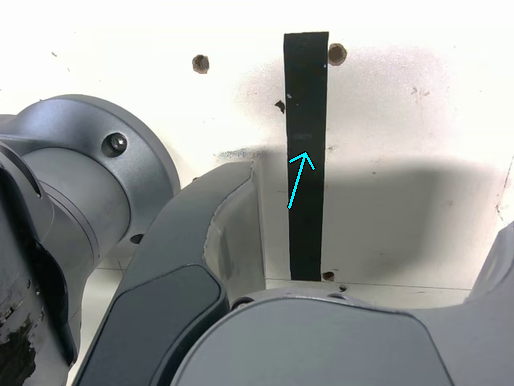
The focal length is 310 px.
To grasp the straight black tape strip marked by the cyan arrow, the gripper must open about 20 mm.
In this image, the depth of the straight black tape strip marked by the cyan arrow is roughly 168 mm.
